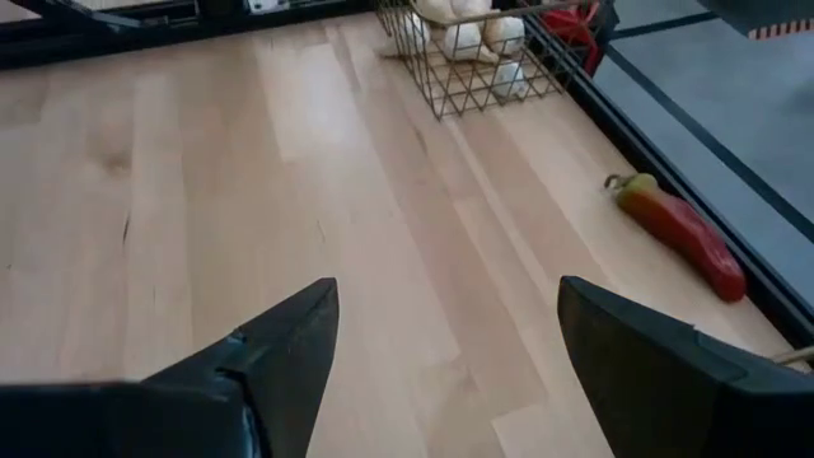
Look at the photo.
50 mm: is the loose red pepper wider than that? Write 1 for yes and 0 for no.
0
